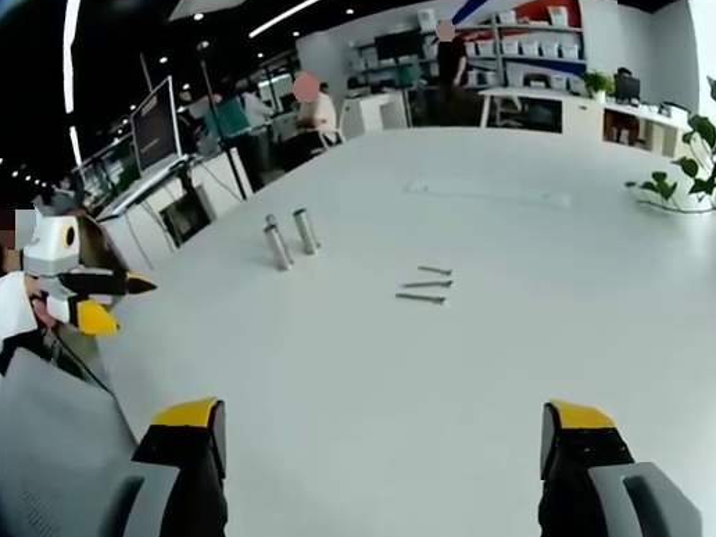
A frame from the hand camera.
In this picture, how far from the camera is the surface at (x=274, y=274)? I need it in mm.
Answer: 407mm from the camera.
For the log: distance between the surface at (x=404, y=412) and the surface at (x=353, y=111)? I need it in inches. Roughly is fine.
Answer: That's roughly 142in.
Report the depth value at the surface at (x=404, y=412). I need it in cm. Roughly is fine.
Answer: Maybe 21cm.
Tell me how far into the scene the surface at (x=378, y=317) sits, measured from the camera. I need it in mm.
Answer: I'd say 296mm.
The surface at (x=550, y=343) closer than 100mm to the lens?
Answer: No.
